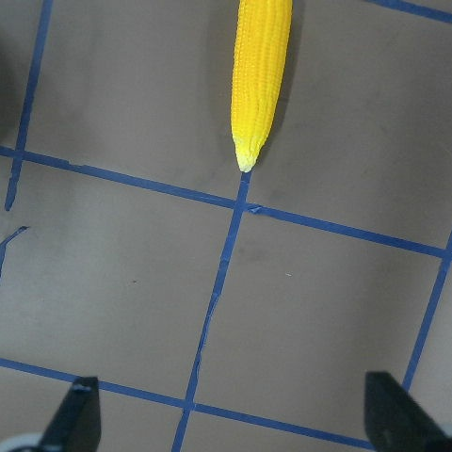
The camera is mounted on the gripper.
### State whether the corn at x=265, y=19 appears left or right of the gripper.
right

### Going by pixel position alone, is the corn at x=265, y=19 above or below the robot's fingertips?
above

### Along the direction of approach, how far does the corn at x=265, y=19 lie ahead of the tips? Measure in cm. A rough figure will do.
about 27 centimeters

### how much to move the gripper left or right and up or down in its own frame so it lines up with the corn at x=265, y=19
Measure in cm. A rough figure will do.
right: 5 centimeters, then up: 22 centimeters

